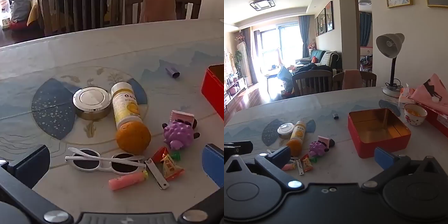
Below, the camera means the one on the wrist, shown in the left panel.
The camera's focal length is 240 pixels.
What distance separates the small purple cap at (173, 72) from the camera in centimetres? It's about 55.4 centimetres away.
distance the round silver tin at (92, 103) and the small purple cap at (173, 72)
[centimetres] I'd say 21.9 centimetres.
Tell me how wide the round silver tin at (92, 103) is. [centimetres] Approximately 7.0 centimetres.
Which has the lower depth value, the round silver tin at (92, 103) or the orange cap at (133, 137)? The orange cap is nearer.
